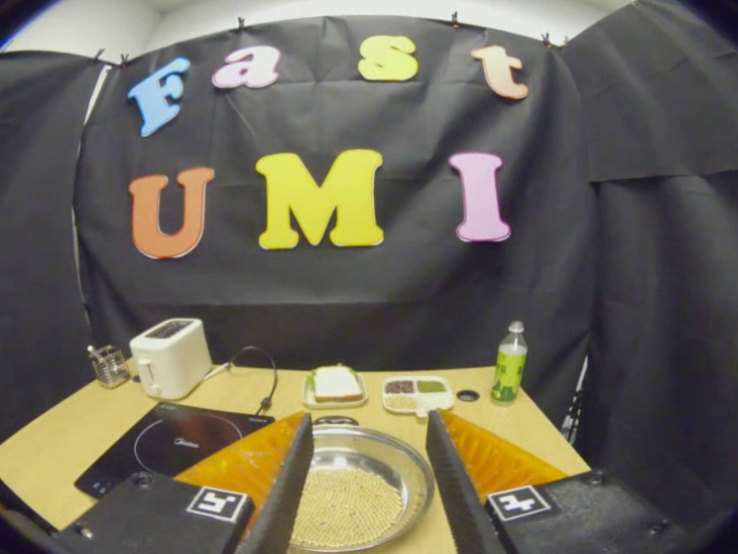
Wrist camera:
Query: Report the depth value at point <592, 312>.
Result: I'd say 0.873 m.
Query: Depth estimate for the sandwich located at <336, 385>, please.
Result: About 0.680 m from the camera.
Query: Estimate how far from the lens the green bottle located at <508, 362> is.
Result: 0.590 m or so.
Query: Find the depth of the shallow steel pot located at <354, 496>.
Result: Looks like 0.361 m.
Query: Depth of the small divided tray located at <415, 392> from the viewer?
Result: I'd estimate 0.680 m.
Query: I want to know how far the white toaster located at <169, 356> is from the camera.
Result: 0.588 m.
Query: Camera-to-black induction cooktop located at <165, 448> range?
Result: The camera is 0.372 m from the black induction cooktop located at <165, 448>.
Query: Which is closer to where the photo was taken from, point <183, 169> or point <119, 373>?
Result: That's point <119, 373>.
